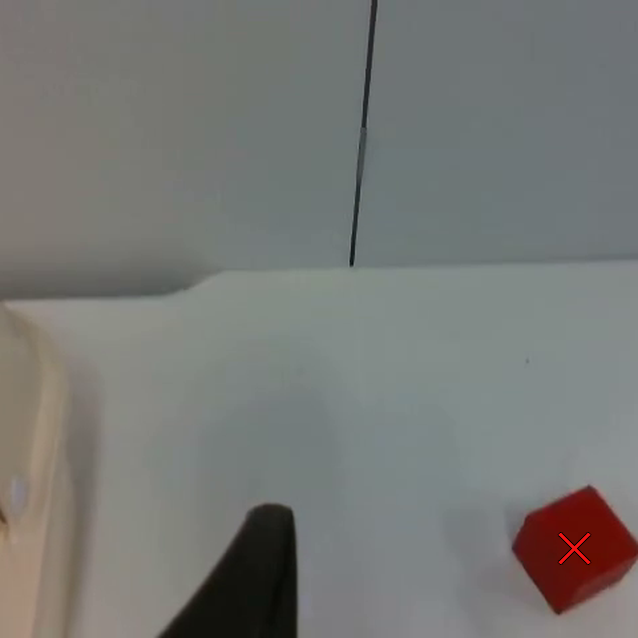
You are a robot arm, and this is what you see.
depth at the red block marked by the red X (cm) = 47.0
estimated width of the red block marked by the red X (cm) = 6.7
